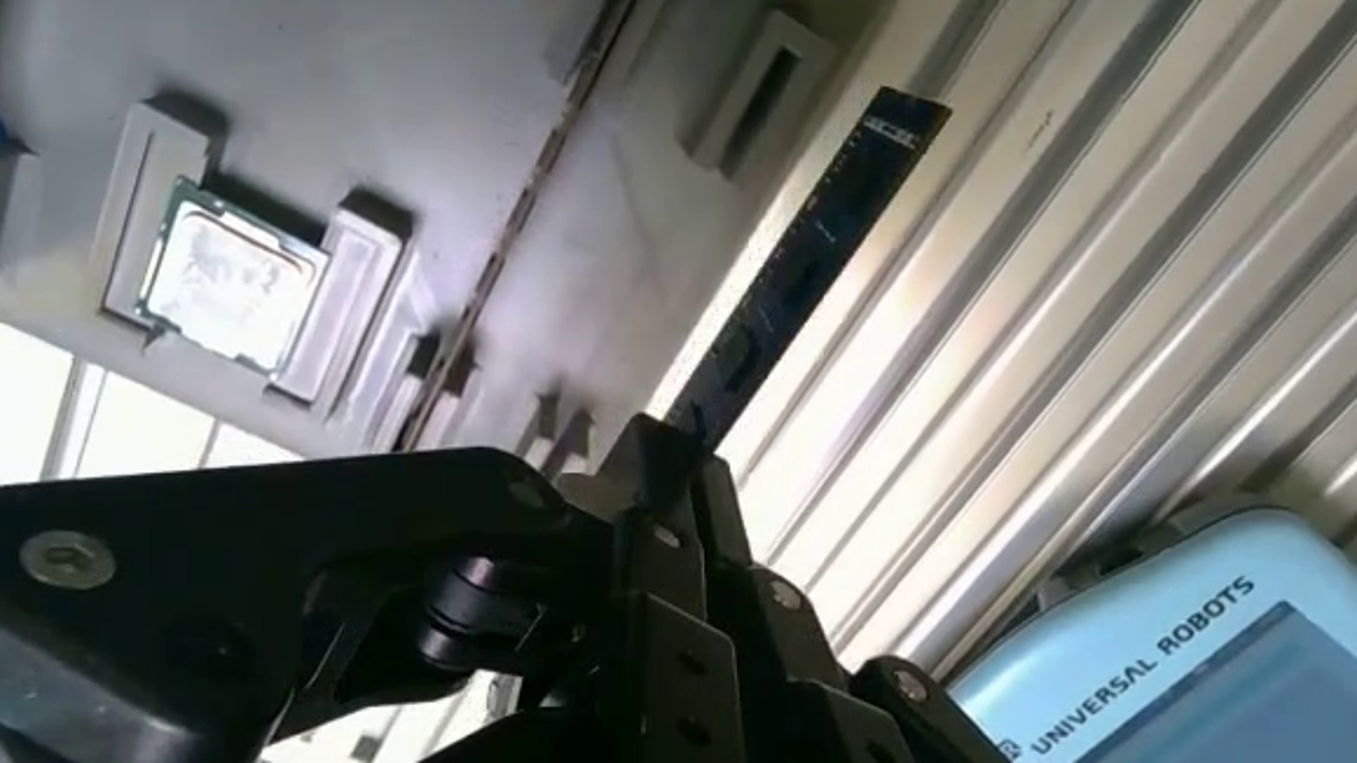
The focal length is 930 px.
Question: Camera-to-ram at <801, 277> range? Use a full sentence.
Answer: Looking through the camera, the ram at <801, 277> is about 5.5 inches away.

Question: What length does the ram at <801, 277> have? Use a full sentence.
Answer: Along its longest axis, the ram at <801, 277> measures 2.4 inches.

